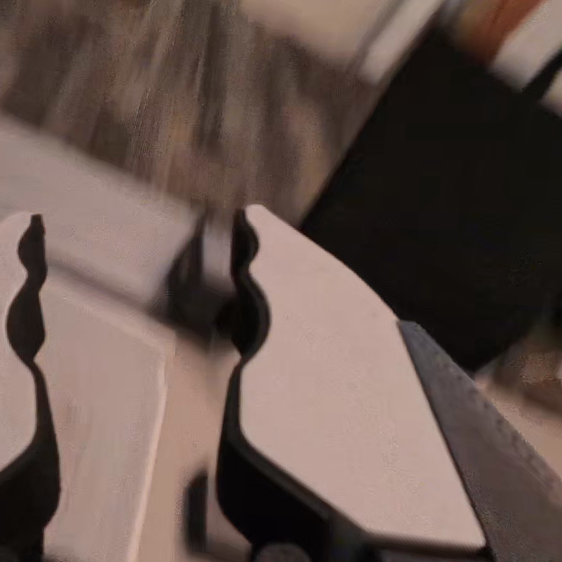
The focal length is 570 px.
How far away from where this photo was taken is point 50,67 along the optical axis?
1.979 meters

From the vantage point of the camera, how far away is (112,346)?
37.8 centimetres

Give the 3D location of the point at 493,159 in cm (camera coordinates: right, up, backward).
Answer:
(27.0, 17.1, -86.6)

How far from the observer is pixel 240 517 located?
0.079m

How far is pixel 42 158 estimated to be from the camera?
1.844 ft

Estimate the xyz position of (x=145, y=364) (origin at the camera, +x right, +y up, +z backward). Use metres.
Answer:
(-0.099, -0.057, -0.386)

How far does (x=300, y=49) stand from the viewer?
383.0 centimetres

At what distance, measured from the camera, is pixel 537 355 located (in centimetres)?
284.1

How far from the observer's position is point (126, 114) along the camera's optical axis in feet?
6.856

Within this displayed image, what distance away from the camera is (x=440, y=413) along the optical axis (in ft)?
0.281

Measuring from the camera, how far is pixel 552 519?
7.5 cm

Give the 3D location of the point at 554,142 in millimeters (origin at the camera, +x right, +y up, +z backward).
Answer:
(349, 195, -881)
